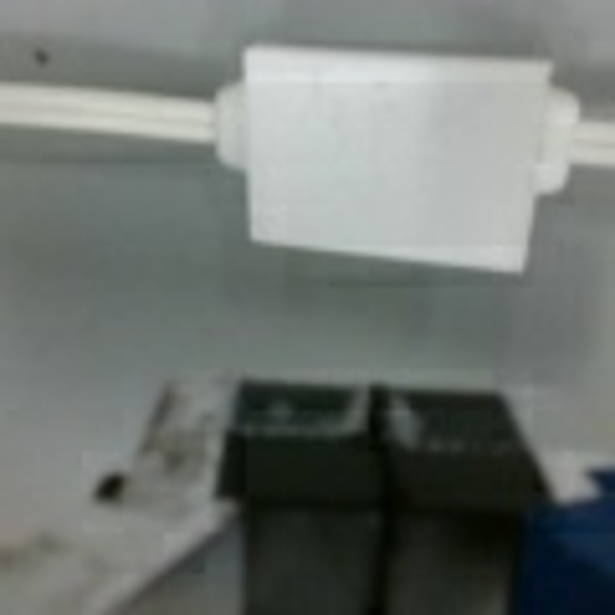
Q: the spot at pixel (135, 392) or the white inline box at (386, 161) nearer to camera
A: The white inline box at (386, 161).
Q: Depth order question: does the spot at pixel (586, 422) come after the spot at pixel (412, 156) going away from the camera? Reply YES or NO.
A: YES.
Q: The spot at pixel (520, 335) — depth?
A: About 15.7 centimeters.
